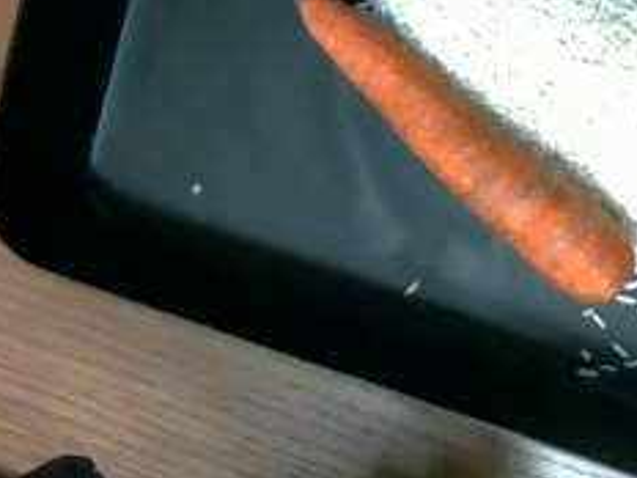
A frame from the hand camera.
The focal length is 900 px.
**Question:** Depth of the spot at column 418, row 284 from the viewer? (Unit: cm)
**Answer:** Around 30.1 centimetres.

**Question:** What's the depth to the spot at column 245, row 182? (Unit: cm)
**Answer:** Its depth is about 31.3 centimetres.

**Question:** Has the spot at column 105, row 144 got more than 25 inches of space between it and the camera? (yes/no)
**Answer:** no

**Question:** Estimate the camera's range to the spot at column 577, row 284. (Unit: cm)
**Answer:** Somewhere near 25.9 centimetres.

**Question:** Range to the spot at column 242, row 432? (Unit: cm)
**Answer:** It's about 33.3 centimetres away.

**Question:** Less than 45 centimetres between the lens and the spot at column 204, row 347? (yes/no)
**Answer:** yes

